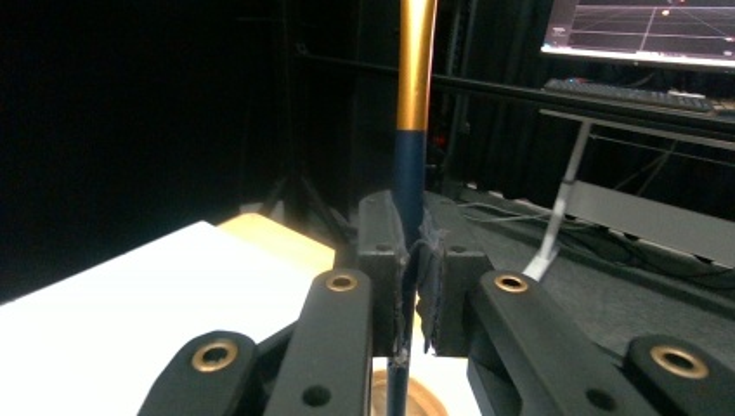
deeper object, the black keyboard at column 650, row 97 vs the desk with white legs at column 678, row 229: desk with white legs
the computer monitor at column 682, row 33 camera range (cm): 113
